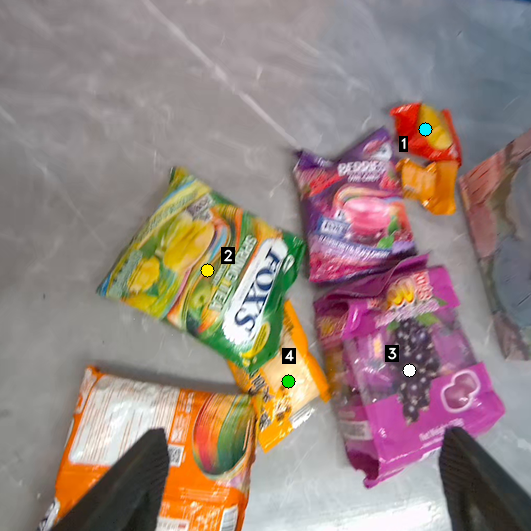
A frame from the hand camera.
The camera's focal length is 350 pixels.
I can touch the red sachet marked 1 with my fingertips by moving 151 millimeters to the right, 16 millimeters up and 383 millimeters forward.
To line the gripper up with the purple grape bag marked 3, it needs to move 91 millimeters to the right.
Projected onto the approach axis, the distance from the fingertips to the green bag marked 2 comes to 211 millimeters.
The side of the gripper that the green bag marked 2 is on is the left.
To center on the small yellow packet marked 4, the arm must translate left.
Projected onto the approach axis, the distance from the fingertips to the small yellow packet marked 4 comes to 172 millimeters.
